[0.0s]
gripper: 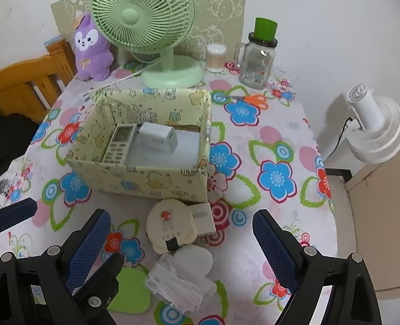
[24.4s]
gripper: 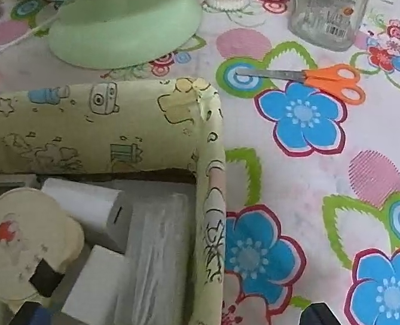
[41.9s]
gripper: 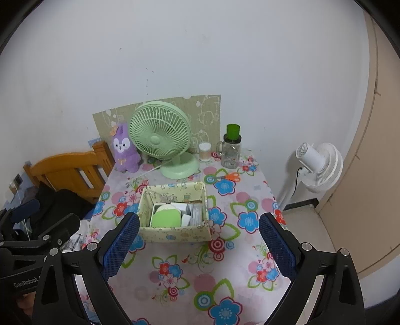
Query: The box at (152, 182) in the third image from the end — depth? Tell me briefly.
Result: 231 millimetres.
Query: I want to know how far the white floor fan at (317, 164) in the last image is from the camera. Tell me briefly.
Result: 620 millimetres, roughly.
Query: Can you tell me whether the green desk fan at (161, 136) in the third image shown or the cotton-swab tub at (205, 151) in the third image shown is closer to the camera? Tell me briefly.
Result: The green desk fan.
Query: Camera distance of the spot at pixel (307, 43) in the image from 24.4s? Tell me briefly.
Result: Maybe 381 millimetres.
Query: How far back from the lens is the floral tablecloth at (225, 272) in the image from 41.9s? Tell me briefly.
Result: Somewhere near 349 millimetres.
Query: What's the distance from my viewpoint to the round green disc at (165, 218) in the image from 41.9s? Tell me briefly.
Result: Maybe 429 millimetres.
